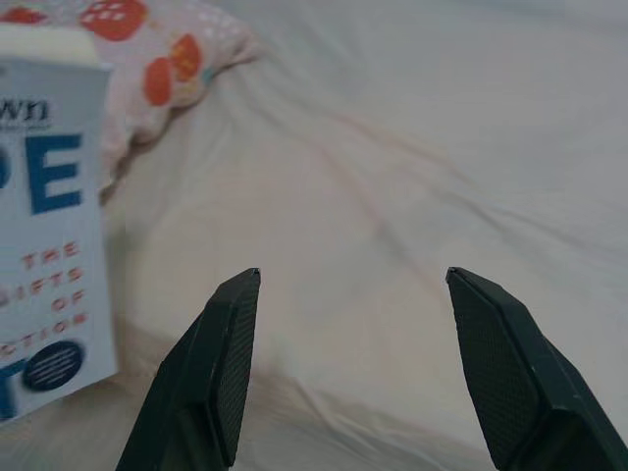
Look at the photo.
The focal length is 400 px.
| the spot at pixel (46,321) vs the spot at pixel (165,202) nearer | the spot at pixel (46,321) |
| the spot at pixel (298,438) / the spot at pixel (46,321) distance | 0.28 meters |
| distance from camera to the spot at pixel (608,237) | 0.47 meters |
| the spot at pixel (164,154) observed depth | 0.52 meters |
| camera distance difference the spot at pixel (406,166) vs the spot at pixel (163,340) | 0.15 meters |
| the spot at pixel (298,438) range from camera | 0.41 meters |
